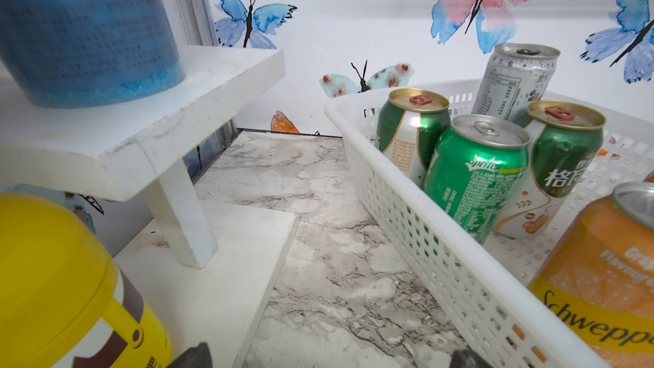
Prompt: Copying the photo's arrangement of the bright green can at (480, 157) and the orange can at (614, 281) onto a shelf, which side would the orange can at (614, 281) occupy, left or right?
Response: right

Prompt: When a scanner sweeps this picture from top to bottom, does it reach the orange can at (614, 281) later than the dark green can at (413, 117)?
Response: yes

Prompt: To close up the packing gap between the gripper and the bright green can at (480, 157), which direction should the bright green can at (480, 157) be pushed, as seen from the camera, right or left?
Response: left

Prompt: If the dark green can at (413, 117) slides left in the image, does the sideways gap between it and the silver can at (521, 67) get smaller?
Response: no

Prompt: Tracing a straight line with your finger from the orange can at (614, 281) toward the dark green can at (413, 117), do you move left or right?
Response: left

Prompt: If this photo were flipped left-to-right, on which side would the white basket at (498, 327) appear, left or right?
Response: left

